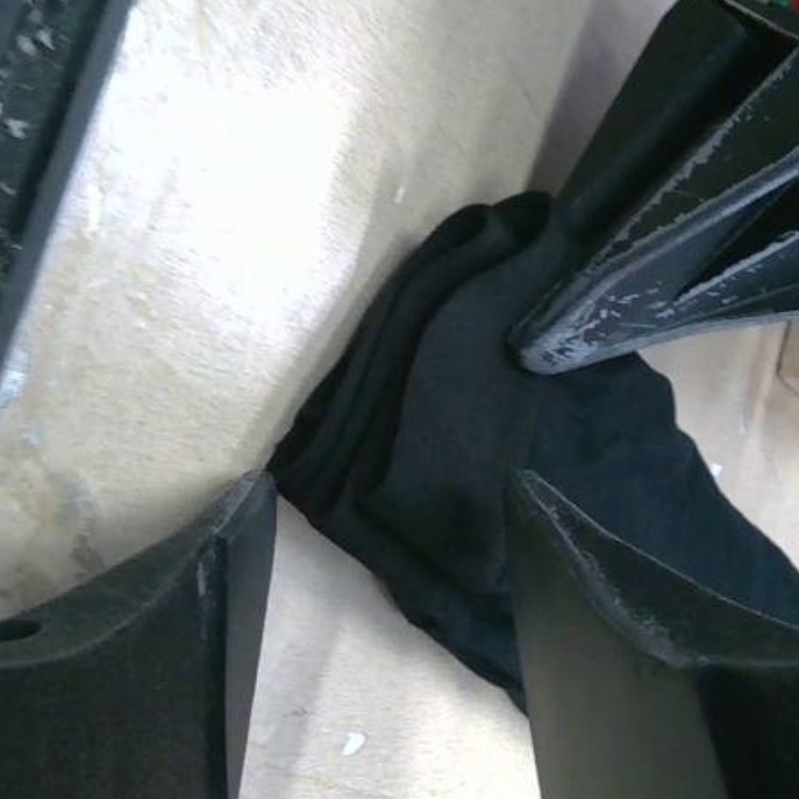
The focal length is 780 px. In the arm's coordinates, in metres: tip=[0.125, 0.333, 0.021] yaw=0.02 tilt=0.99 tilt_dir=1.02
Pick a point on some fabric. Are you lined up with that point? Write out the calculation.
Fabric: at (427, 420)
Where the gripper would land if lowered straight down: (361, 479)
Gap right in the picture ≈ 0.014 m
Gap up in the picture ≈ 0.011 m
Picture right, in the arm's axes = (cos(yaw), sin(yaw)) = (cos(0.02), sin(0.02)) = (1.000, 0.020)
Picture up, in the arm's axes = (-sin(yaw), cos(yaw)) = (-0.020, 1.000)
Move = gap right × picture right + gap up × picture up = 0.014 × (1.000, 0.020) + 0.011 × (-0.020, 1.000) = (0.014, 0.011) m
Goal = tip + move = (0.125, 0.333) + (0.014, 0.011) = (0.139, 0.344) m
Distance to move = √(0.014² + 0.011²) = 0.018 m
Lined up (within 0.02 m)? 0.018 < 0.02, so yes
